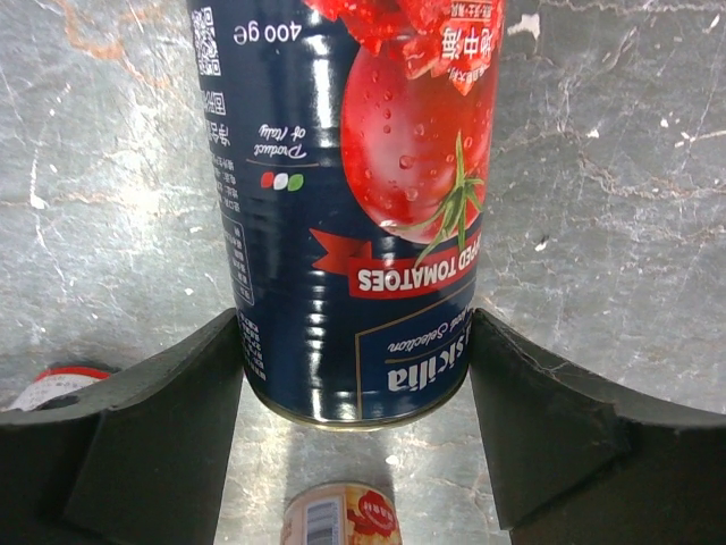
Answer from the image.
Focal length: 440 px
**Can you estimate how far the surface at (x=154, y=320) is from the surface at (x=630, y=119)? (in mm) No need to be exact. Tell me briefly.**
200 mm

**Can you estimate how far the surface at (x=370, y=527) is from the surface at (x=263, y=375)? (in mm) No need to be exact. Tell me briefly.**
141 mm

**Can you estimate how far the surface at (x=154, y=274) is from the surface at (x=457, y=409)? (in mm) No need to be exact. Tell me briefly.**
152 mm

